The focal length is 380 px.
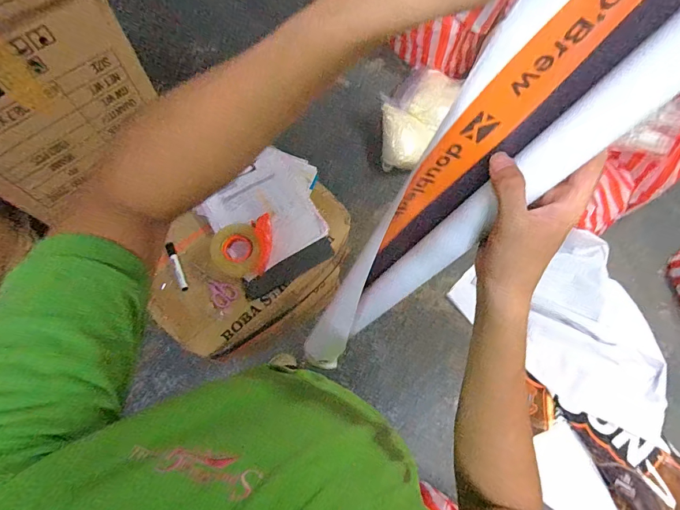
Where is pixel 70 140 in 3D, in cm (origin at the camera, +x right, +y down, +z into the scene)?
(-57.0, -24.3, 81.5)

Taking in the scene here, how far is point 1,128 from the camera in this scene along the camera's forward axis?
696 millimetres

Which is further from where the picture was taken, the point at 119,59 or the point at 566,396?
the point at 566,396

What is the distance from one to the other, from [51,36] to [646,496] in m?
2.111

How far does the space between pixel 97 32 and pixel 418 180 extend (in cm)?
71.9

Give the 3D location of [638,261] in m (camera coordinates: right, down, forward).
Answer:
(1.348, 0.027, 1.737)

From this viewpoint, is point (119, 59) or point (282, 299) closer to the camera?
point (119, 59)

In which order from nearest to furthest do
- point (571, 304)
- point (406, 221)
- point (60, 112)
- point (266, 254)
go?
1. point (406, 221)
2. point (60, 112)
3. point (266, 254)
4. point (571, 304)

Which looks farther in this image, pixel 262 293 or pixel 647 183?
pixel 647 183

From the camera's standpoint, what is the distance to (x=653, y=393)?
1.407 metres

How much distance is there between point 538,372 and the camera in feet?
4.909

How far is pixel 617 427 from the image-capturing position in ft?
4.671

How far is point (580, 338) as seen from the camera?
1437mm

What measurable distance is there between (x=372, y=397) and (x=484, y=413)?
48.68 inches

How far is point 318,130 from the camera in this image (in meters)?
1.076

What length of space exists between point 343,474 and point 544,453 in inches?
60.73

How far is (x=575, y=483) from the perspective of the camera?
141.0 centimetres

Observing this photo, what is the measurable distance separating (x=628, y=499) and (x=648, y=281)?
86.5cm

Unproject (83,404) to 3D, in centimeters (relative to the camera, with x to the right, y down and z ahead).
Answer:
(-14.2, 8.3, 21.4)

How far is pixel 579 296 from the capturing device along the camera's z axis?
4.702 feet

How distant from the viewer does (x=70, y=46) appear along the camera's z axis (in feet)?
2.250

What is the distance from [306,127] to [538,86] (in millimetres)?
880

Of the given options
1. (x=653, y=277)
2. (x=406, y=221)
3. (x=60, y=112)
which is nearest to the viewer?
(x=406, y=221)
